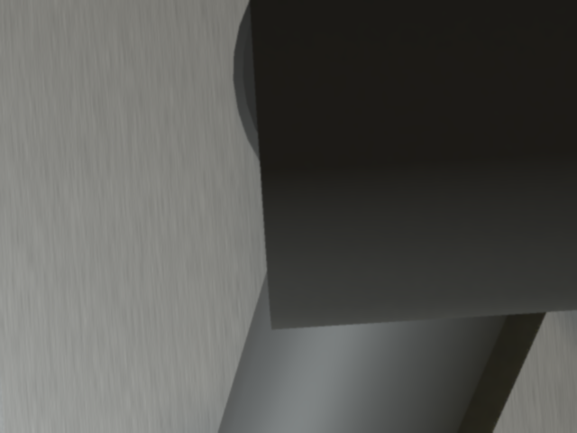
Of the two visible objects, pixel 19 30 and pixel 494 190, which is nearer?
pixel 494 190

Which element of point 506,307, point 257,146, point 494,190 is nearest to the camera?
point 494,190

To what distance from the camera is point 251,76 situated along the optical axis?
90.3 centimetres

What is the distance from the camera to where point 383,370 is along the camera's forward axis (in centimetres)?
57.7

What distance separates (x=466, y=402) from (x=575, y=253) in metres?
0.076

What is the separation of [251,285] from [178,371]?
1.83 inches

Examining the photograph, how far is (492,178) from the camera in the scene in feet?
1.694

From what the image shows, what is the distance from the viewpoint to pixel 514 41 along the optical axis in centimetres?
51.6

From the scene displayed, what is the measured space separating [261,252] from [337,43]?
0.422 metres

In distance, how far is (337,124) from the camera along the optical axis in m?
0.514

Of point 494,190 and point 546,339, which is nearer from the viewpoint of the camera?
point 494,190

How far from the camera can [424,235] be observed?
521 mm

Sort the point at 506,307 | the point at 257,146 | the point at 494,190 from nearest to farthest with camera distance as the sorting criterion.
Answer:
the point at 494,190, the point at 506,307, the point at 257,146

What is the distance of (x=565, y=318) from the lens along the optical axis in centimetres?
93.4

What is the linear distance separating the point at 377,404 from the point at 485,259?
0.243 ft

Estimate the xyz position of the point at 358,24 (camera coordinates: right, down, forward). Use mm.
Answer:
(16, -44, 519)

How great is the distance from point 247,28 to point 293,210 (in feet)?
1.292

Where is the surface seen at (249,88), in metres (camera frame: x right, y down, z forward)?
(-0.016, -0.051, 0.903)

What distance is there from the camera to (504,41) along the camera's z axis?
0.516m

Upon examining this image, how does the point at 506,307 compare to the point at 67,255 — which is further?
the point at 67,255

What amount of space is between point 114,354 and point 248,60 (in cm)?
13.5

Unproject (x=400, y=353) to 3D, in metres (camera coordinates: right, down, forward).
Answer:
(0.028, 0.035, 0.571)

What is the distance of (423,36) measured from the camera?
1.697ft
